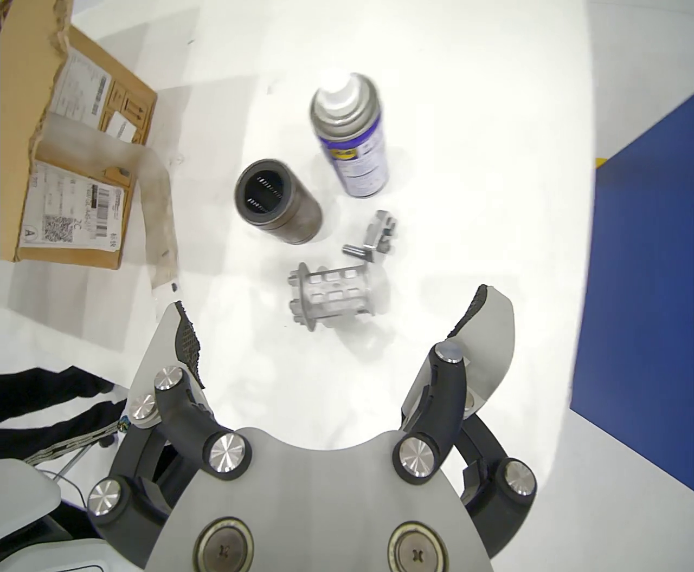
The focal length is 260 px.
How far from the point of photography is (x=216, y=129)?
0.961 ft

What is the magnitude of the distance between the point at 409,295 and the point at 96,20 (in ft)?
2.14

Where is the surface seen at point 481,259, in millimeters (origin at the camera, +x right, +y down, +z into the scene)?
(122, -18, 211)

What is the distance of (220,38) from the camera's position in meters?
0.30

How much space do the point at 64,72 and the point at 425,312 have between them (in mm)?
417

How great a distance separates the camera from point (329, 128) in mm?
149

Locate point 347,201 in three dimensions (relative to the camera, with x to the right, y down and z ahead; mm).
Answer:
(13, -75, 245)

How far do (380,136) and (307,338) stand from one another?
17.8 cm

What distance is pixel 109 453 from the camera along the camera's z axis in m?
1.19

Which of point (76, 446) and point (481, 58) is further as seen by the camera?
point (76, 446)

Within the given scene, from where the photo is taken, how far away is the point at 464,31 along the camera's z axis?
22.3 cm

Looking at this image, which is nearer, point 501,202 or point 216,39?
point 501,202

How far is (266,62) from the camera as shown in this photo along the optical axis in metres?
0.28

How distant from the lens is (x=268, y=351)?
0.26m

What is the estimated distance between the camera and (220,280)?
10.91 inches

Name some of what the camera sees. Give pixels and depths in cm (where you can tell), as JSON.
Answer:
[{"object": "small bracket", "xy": [379, 235], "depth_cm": 21.1}, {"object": "cylinder", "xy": [276, 201]}, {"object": "can", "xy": [351, 147], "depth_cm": 15.7}]

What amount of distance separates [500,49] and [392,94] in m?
0.10
